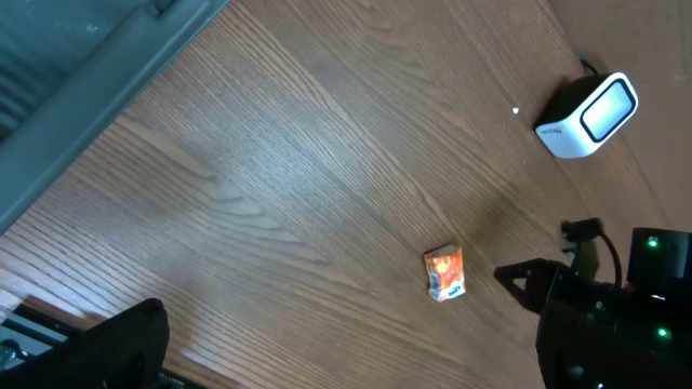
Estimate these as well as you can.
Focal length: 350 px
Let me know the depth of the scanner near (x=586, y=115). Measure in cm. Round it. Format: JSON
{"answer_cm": 53}
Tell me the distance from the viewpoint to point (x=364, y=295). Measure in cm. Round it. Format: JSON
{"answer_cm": 49}
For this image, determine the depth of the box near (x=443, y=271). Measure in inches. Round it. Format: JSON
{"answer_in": 20}
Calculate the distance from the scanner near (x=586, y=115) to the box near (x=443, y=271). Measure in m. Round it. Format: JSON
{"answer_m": 0.32}
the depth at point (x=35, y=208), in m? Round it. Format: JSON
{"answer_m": 0.33}
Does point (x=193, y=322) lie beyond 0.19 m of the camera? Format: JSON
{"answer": true}
